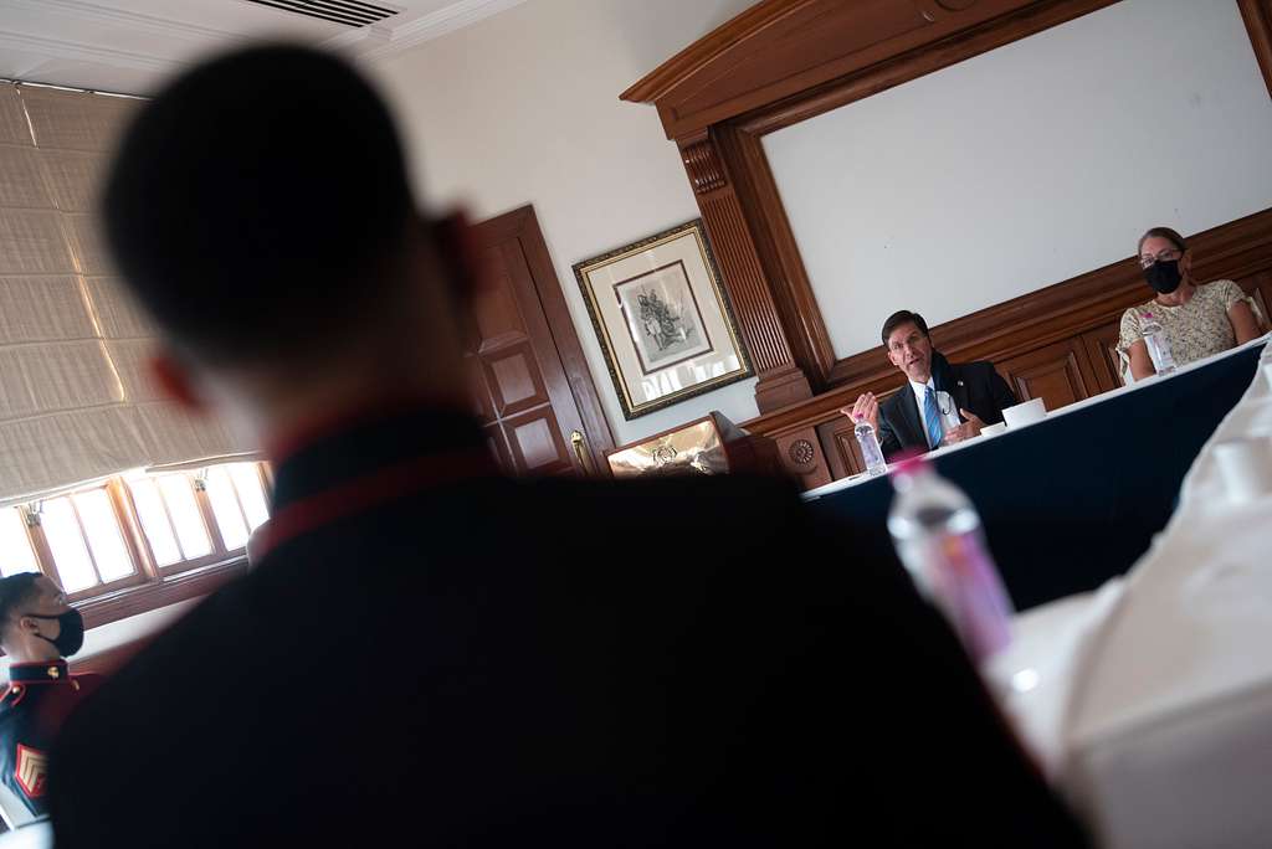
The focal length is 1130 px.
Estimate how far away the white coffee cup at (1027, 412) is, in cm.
364.1
